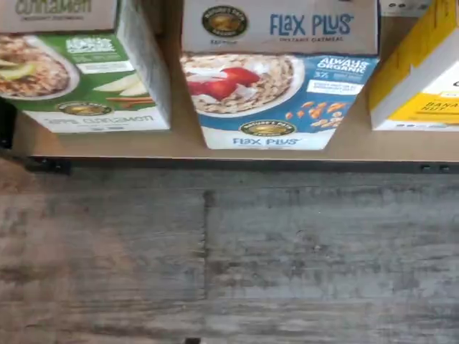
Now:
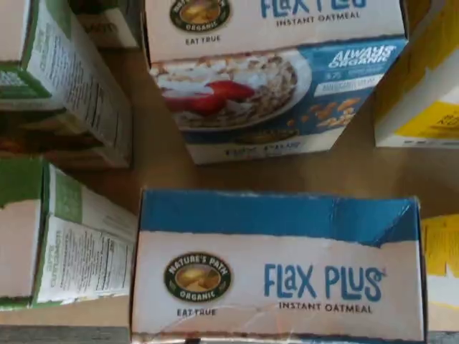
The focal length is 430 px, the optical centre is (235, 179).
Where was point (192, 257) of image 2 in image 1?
[219, 9]
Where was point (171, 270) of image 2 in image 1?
[205, 17]
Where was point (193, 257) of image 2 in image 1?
[219, 9]
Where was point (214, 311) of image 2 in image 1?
[234, 43]
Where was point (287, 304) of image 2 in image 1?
[284, 39]
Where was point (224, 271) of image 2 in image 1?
[241, 19]
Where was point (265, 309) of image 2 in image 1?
[269, 42]
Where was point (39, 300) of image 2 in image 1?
[116, 37]
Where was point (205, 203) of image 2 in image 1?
out of view
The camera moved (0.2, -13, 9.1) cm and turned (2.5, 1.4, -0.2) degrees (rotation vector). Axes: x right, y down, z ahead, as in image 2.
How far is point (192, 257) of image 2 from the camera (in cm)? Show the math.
In image 1: (219, 9)
Lens distortion: small
With the camera's turn undone = (219, 9) rotated by (-2.5, -1.4, 0.2) degrees = (209, 30)
Shift in y = 30 − 257 = -227 px
Pixels from centre = 30 − 179 = -149 px
Depth = (focal length × move down − pixels from centre × move ahead) / shift = (430 × (-13) − (-149) × 9.1) / (-227) = (-5590 − (-1355.9)) / (-227) = -4234.1 / (-227) = 18.7 cm
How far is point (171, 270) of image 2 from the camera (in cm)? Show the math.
In image 1: (205, 17)
Lens distortion: small
With the camera's turn undone = (205, 17) rotated by (-2.5, -1.4, 0.2) degrees = (195, 38)
Shift in y = 38 − 270 = -232 px
Pixels from centre = 38 − 179 = -141 px
Depth = (focal length × move down − pixels from centre × move ahead) / shift = (430 × (-13) − (-141) × 9.1) / (-232) = (-5590 − (-1283.1)) / (-232) = -4306.9 / (-232) = 18.6 cm
